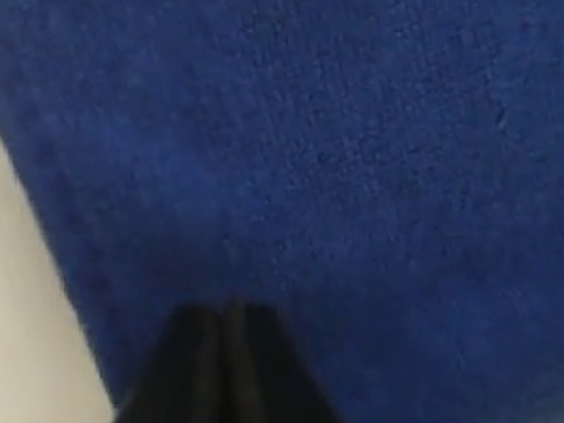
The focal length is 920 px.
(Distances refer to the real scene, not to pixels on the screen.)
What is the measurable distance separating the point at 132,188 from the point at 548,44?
0.059m

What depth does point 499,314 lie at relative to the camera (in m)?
0.135

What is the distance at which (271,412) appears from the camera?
0.295 ft

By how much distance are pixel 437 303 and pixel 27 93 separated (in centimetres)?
6.3

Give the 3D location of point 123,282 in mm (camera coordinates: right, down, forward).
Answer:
(-20, 9, 118)

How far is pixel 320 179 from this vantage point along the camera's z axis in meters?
0.122

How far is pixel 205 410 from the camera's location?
0.090 m

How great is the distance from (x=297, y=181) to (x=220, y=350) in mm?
28

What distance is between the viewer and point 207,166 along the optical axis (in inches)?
4.61

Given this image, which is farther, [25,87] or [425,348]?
[425,348]

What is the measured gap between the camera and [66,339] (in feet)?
0.421

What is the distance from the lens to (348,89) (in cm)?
12.0

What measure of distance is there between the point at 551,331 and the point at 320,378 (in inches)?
1.36

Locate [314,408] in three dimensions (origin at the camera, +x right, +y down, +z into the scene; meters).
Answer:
(0.003, 0.019, 0.092)

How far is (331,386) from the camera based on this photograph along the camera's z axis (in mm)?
130

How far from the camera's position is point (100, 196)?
4.49 inches

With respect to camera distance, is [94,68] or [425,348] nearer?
[94,68]

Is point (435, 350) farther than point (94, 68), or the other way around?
point (435, 350)

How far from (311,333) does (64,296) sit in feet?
0.111

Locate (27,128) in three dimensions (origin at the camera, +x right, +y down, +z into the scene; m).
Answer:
(-0.031, -0.010, 0.110)
